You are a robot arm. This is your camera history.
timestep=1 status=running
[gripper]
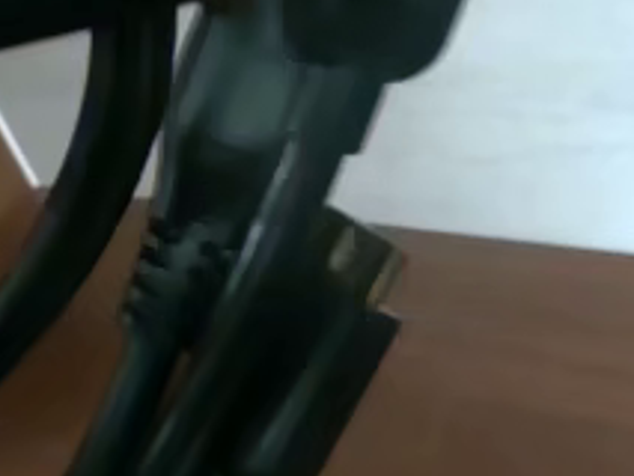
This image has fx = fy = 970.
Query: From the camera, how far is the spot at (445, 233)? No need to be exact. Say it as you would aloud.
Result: Seven hundred forty-five millimetres
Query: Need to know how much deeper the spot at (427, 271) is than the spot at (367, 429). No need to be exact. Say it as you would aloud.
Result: One hundred ten millimetres
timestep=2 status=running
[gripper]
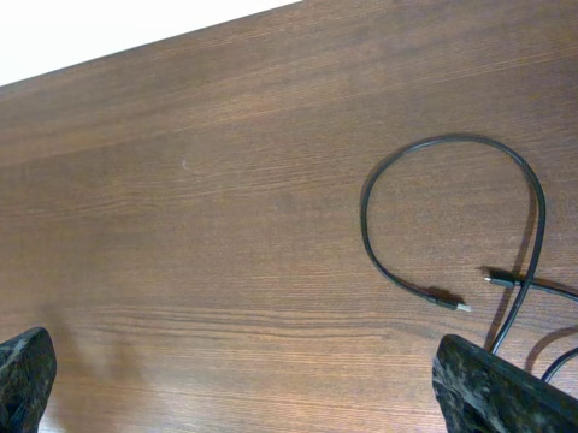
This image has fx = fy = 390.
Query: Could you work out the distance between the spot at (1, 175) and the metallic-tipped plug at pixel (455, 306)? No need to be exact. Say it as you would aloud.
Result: Six hundred eighty-six millimetres
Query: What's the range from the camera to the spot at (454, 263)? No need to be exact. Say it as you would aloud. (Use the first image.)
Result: Seven hundred twelve millimetres
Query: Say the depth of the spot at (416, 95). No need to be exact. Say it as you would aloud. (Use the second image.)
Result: Four hundred fifty-five millimetres
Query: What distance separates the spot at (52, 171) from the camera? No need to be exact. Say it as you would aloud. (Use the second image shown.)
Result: Five hundred seventy-one millimetres
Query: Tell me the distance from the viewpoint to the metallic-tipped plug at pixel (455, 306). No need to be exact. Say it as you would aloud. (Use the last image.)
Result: Four hundred eleven millimetres
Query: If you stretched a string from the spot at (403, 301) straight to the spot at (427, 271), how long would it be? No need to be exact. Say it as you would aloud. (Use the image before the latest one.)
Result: Thirty-three millimetres
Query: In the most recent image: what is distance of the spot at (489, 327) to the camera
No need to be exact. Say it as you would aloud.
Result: Four hundred six millimetres
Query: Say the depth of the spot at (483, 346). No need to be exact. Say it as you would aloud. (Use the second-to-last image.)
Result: Six hundred twenty-nine millimetres
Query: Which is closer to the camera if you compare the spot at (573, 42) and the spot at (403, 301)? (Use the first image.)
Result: The spot at (573, 42)
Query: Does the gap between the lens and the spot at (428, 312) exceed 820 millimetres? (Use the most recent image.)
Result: No
